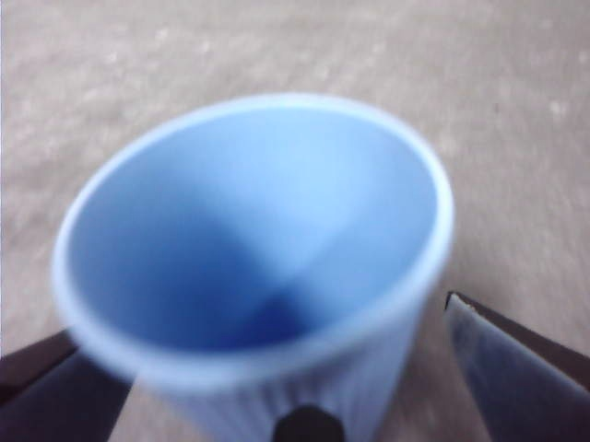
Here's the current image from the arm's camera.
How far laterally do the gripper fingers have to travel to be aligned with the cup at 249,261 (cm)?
1.8 cm to the left
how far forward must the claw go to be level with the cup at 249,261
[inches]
0.5 in
